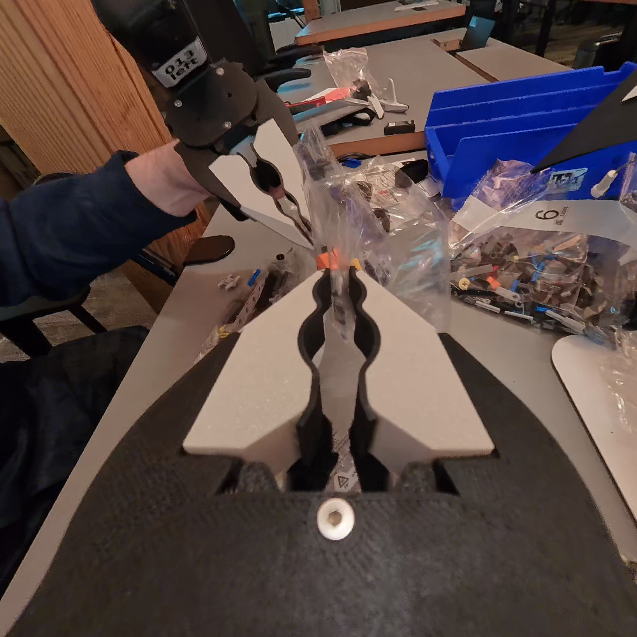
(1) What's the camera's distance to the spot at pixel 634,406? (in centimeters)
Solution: 21.4 cm.
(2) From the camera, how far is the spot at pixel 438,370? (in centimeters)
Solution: 8.1 cm.
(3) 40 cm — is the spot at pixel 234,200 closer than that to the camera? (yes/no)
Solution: Yes.
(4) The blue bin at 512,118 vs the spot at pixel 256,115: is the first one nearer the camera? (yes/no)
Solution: No.
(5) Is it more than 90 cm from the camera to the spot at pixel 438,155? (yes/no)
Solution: No.
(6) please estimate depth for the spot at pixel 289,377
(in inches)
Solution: 3.2 in.
